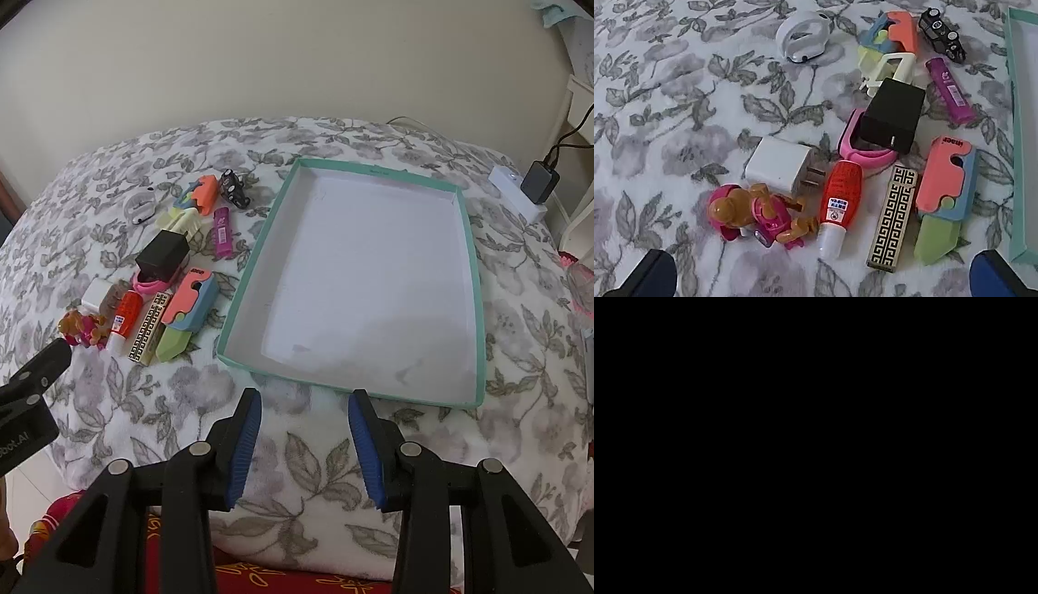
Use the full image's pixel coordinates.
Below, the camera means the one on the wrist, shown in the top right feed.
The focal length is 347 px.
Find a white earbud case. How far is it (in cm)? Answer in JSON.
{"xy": [804, 40], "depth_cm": 36.6}
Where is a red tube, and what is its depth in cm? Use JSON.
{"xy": [839, 209], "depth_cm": 24.8}
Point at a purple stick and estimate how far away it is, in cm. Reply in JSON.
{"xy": [950, 91], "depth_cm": 30.8}
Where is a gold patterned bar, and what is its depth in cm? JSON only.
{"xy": [892, 217], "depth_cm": 24.4}
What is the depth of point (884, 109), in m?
0.263
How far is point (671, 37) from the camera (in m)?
0.439
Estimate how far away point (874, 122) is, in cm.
26.1
